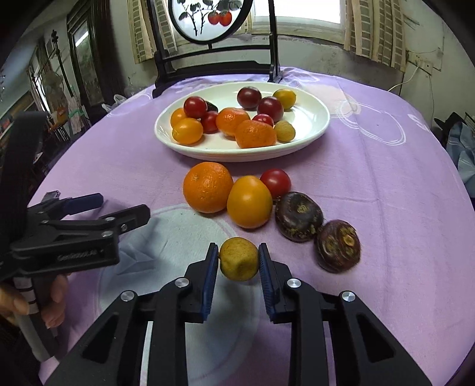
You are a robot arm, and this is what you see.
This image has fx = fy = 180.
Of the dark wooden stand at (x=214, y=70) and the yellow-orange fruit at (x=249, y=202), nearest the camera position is the yellow-orange fruit.
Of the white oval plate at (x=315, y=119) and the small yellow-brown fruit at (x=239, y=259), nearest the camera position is the small yellow-brown fruit.
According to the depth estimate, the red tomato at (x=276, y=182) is 0.156 m from the camera.
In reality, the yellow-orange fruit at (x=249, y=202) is 0.035 m wide.
